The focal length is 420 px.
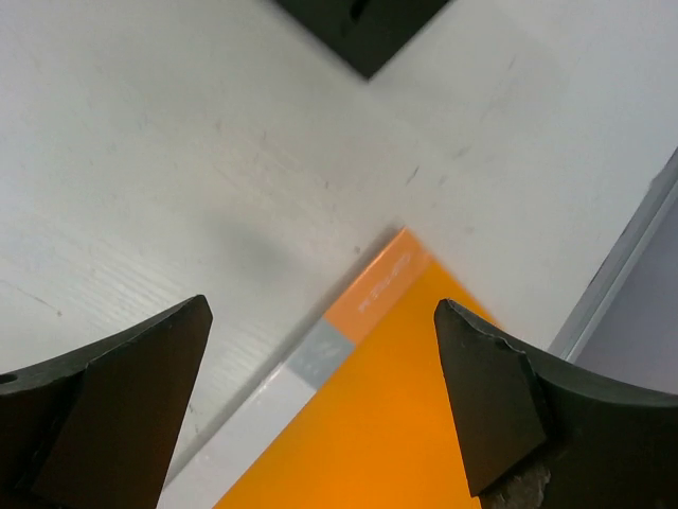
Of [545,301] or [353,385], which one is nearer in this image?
[353,385]

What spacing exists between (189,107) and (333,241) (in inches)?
5.08

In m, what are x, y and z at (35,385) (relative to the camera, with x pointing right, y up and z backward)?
(-0.052, -0.021, -0.070)

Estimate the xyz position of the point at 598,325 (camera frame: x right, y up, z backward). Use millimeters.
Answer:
(244, -60, -387)

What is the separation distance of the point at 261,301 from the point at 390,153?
0.140 m

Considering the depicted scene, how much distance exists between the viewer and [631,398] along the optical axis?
6.3 centimetres

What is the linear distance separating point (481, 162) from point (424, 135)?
5.1 cm

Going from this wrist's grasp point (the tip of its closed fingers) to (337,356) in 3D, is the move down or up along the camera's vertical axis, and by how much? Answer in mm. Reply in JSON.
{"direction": "down", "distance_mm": 51}

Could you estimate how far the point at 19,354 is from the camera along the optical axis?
0.260 metres

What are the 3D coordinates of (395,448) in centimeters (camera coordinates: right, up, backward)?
(4.4, -14.5, -32.1)

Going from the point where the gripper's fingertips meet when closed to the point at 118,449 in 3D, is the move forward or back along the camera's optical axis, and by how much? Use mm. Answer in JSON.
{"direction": "back", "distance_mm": 61}

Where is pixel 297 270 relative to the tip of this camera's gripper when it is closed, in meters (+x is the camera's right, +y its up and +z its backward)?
(-0.024, 0.009, -0.145)

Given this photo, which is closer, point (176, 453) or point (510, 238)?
point (176, 453)

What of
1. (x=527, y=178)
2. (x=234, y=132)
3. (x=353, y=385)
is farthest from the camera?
(x=527, y=178)

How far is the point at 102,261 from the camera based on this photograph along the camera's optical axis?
264 millimetres

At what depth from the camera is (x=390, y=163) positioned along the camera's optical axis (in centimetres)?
30.0

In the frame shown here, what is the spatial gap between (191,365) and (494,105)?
11.30 inches

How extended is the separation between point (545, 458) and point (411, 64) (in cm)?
28.2

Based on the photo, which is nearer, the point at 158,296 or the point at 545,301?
the point at 158,296

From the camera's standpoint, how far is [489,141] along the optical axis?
315 mm

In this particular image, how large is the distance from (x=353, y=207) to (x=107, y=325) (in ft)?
0.600

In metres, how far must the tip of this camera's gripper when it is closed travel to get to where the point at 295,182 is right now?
0.155

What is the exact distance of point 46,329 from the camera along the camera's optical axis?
0.262 metres

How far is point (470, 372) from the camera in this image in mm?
112

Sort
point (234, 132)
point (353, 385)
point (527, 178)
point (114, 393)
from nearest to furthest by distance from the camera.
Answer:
point (114, 393)
point (234, 132)
point (353, 385)
point (527, 178)

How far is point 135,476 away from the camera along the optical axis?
0.316ft

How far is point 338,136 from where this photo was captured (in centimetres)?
28.9
